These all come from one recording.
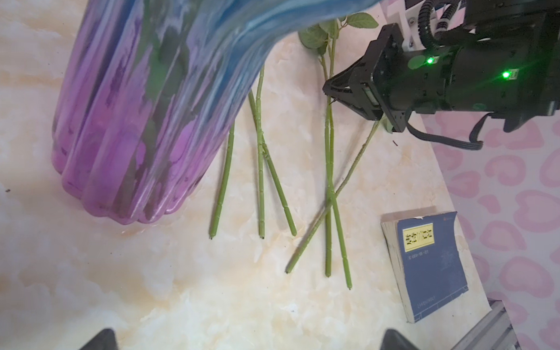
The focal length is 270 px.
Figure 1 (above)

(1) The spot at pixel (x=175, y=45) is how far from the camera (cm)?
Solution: 9.1 cm
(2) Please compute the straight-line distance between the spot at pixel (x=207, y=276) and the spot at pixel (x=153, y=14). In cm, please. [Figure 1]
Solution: 19.8 cm
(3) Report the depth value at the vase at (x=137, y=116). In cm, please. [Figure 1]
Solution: 11.7 cm
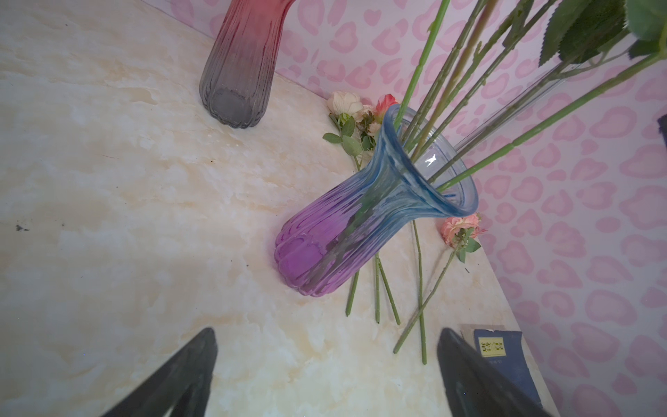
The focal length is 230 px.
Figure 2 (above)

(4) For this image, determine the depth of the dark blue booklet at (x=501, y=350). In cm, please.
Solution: 45.9 cm
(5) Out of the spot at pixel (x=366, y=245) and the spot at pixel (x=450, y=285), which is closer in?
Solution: the spot at pixel (x=366, y=245)
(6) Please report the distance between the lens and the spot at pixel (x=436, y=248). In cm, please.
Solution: 54.5 cm
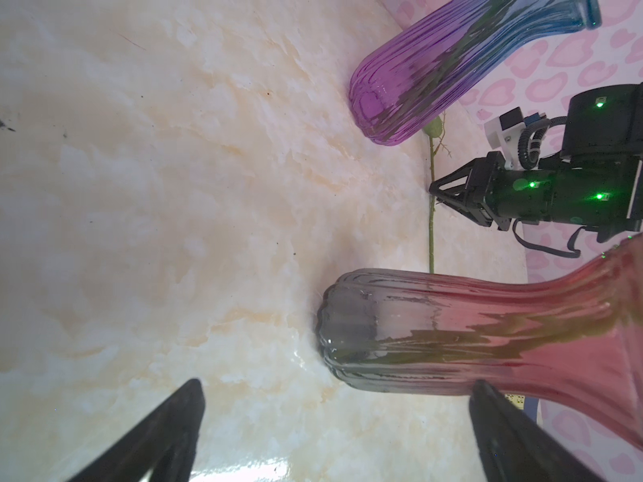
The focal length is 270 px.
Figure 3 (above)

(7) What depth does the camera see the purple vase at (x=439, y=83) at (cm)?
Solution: 28.3 cm
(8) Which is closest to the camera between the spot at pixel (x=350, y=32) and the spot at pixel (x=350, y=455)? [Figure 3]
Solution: the spot at pixel (x=350, y=455)
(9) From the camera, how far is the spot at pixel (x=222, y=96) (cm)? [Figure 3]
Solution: 23.9 cm
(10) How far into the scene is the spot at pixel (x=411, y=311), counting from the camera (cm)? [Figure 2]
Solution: 40.1 cm
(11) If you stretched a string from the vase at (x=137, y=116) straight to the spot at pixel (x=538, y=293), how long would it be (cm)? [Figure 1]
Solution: 72.6 cm
